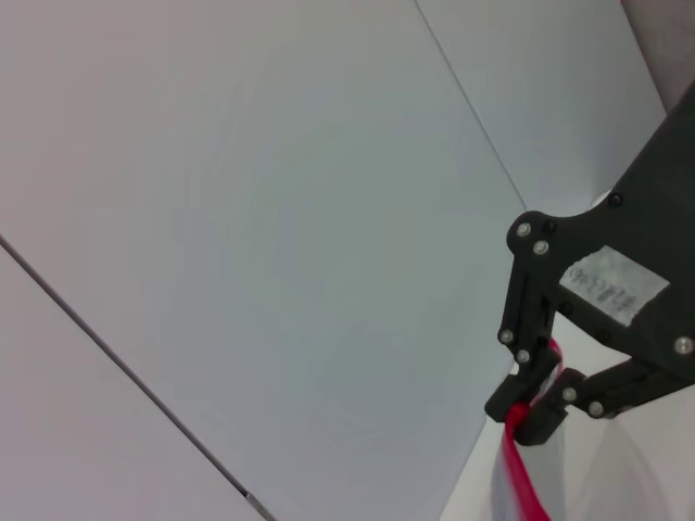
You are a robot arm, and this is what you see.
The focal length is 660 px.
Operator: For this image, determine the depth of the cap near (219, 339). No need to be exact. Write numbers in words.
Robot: Not visible.
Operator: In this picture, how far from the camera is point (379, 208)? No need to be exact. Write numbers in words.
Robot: Twenty inches.
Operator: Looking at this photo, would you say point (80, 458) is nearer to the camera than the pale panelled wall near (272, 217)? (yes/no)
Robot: Yes.
